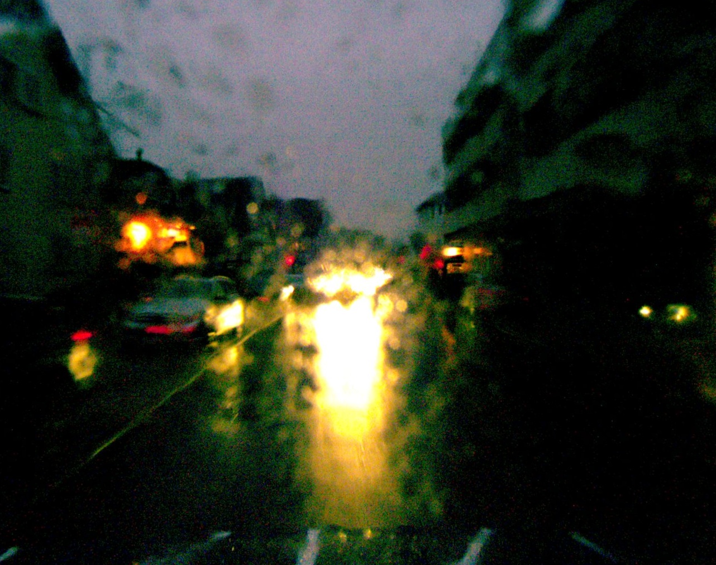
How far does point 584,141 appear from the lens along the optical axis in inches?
493

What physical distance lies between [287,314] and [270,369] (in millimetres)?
10817

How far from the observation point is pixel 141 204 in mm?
19619

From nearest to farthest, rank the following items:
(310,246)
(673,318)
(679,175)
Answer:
(679,175) → (673,318) → (310,246)

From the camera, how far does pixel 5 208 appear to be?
13842 mm

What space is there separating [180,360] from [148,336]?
2.44ft

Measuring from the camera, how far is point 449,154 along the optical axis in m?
35.4

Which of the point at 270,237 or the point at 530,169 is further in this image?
the point at 270,237

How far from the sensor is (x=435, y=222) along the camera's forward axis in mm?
62003

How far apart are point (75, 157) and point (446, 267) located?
4360 cm

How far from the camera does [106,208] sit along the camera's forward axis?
20801 mm

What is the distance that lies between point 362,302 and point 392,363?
1694cm

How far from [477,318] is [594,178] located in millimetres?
6956

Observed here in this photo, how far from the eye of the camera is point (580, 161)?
1275 centimetres

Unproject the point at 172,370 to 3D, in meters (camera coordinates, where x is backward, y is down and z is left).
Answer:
(-9.03, 1.60, 3.42)

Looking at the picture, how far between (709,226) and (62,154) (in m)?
18.3

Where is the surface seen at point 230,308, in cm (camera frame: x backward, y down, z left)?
(-1153, 60, 302)

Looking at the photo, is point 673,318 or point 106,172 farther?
point 106,172

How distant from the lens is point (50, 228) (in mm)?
15787

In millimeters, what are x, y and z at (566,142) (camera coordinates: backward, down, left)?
(-14280, -3800, -5529)

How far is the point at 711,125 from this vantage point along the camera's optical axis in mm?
8033

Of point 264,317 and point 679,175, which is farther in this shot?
point 264,317

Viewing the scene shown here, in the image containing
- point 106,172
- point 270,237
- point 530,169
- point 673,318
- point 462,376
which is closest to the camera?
point 462,376
